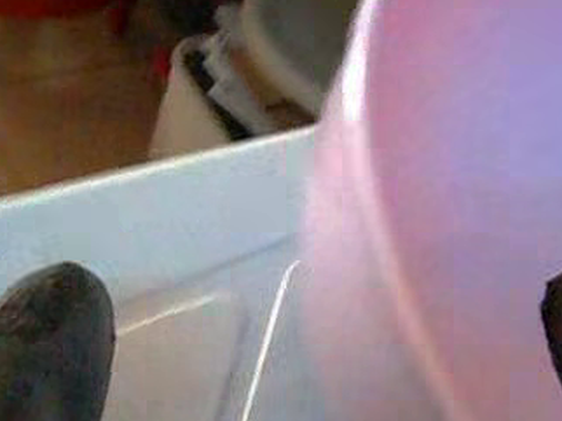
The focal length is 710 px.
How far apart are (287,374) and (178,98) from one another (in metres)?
0.77

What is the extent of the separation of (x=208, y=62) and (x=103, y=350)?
29.97 inches

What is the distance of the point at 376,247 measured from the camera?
8.4cm

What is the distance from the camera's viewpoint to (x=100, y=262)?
0.412 feet

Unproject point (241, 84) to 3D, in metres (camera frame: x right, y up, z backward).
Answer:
(-0.046, 0.142, -0.815)

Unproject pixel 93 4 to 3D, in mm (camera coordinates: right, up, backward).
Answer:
(-248, 270, -948)

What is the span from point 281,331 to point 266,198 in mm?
31

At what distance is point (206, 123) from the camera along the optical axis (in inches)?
32.56

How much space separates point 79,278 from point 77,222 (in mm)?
41

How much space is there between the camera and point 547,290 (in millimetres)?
100

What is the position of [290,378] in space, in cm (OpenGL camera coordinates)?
(0.2, -3.0, -12.7)

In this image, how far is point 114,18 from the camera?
3.395 feet

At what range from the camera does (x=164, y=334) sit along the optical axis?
122mm

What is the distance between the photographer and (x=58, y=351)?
77 mm

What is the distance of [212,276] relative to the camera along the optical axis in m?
0.13

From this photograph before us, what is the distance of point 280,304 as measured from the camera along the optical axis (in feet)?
0.44
